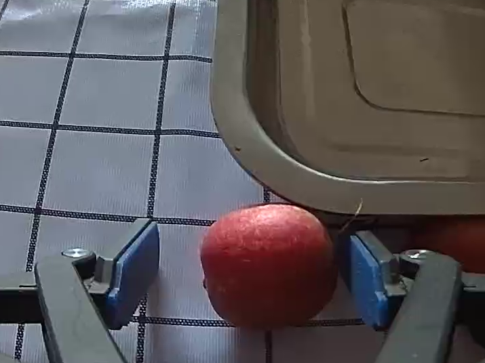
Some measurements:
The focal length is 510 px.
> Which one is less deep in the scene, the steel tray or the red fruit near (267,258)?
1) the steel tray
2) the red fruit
2
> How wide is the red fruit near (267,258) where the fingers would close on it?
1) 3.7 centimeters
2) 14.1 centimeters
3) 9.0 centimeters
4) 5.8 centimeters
1
